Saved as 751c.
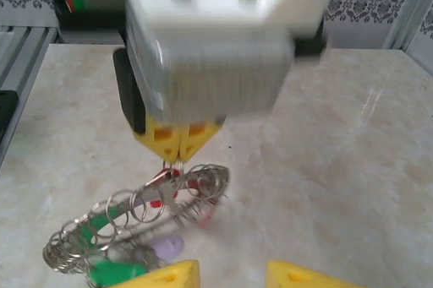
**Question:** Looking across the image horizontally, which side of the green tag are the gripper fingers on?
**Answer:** right

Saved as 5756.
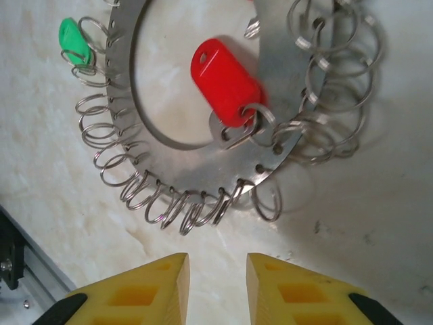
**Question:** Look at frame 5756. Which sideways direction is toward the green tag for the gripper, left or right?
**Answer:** left

